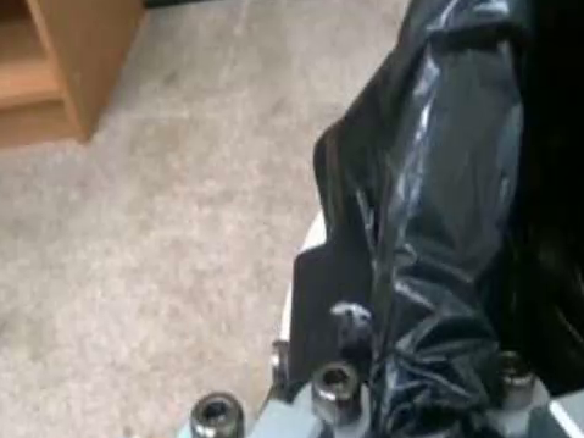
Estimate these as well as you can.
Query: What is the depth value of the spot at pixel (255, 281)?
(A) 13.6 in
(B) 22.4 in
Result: B
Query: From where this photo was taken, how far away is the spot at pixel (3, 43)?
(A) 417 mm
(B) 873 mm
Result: B
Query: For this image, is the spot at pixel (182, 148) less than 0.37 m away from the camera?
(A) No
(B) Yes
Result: A
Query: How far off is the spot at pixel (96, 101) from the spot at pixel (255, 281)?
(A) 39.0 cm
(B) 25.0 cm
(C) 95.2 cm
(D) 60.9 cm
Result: A
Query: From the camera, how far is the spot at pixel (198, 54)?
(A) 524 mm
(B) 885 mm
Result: B
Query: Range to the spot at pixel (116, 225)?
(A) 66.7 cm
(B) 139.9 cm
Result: A
